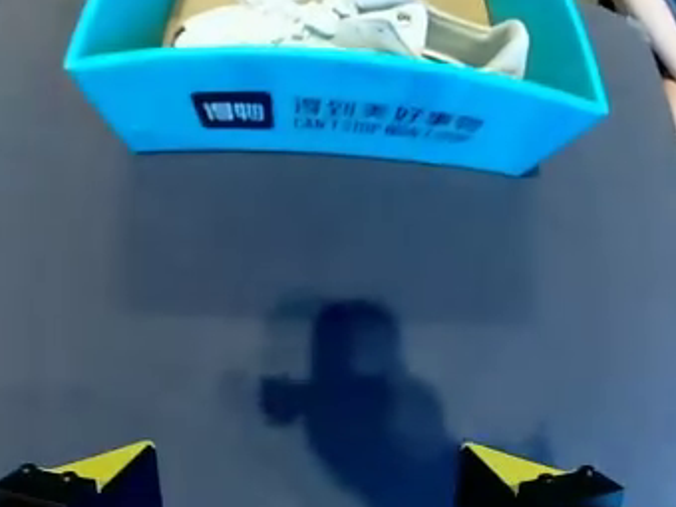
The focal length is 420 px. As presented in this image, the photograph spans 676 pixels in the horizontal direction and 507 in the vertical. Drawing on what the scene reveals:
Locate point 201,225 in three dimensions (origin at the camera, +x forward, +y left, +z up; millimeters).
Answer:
(339, 114, 25)

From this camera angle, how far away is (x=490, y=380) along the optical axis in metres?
0.341

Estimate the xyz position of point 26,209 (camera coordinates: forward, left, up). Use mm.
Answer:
(323, 298, 51)

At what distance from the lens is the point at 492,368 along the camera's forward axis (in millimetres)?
343

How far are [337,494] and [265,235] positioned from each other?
226 millimetres

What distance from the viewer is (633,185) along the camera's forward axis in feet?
1.327

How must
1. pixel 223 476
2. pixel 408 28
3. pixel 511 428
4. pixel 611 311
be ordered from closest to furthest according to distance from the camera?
pixel 408 28 < pixel 223 476 < pixel 511 428 < pixel 611 311

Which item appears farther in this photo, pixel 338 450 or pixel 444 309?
pixel 444 309

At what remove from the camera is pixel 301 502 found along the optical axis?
0.994 ft

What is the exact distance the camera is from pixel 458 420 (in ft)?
1.087

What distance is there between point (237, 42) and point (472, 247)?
0.258 meters

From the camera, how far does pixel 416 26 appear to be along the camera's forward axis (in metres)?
0.270

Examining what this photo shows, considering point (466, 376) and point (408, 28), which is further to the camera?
point (466, 376)

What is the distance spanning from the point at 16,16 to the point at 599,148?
2.424 feet

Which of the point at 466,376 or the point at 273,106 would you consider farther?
the point at 466,376

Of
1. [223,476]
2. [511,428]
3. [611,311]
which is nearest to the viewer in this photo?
[223,476]

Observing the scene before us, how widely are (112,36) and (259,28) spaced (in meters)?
0.114

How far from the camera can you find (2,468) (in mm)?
270

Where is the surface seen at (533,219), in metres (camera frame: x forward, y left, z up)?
(0.376, -0.190, 0.036)

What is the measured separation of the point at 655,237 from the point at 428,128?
13.02 inches

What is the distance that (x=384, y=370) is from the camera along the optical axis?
333 millimetres

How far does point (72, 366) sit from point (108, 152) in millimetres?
199

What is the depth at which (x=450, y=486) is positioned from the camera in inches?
12.55
